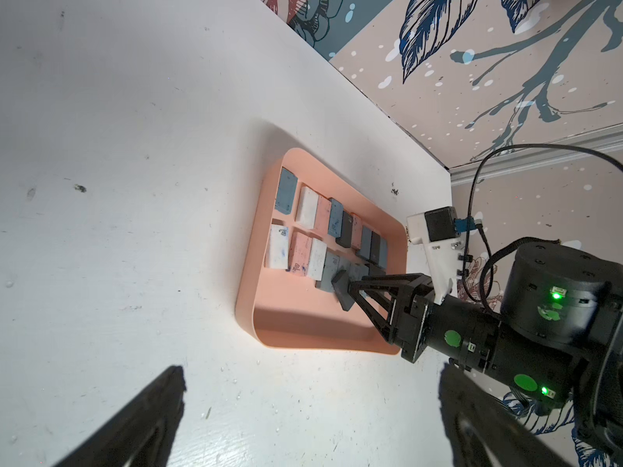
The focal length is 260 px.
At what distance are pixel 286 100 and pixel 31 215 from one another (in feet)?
0.859

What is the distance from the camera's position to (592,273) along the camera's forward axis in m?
0.189

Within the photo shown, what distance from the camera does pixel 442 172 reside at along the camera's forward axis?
0.711 m

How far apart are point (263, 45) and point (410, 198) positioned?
0.388 meters

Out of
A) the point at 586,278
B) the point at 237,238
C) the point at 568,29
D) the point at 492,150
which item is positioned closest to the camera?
the point at 586,278

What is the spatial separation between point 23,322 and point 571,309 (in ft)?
1.176

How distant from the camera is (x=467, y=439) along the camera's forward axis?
81mm

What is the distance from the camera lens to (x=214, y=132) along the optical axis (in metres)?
0.252

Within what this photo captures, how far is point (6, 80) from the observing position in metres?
0.158

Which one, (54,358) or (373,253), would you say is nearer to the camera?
(54,358)

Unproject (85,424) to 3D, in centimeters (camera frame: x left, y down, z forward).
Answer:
(14.6, 11.6, 17.1)

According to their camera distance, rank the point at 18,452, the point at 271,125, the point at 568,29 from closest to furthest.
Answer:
the point at 18,452 → the point at 271,125 → the point at 568,29

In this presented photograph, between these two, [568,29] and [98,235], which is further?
[568,29]

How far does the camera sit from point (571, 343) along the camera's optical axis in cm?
20.0

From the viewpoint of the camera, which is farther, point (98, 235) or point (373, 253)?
point (373, 253)

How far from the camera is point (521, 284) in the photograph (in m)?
0.208

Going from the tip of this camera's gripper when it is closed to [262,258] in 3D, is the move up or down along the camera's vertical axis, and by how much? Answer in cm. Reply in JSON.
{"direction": "up", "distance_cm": 2.7}

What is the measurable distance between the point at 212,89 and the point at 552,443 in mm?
902

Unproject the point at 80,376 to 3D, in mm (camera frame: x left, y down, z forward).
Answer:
(150, 87, 171)

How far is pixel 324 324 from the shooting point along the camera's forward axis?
0.333 metres

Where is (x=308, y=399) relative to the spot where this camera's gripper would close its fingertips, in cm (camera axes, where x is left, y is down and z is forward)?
(0.4, 13.1, 21.0)

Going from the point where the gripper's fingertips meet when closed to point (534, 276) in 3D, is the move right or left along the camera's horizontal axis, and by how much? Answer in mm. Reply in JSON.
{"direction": "right", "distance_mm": 168}

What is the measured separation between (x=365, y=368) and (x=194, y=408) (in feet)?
0.819

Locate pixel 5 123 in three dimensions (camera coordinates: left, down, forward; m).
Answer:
(0.186, -0.062, 0.156)

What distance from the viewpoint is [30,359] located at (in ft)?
0.512

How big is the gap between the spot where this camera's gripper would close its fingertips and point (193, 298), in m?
0.164

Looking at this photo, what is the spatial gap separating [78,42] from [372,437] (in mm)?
520
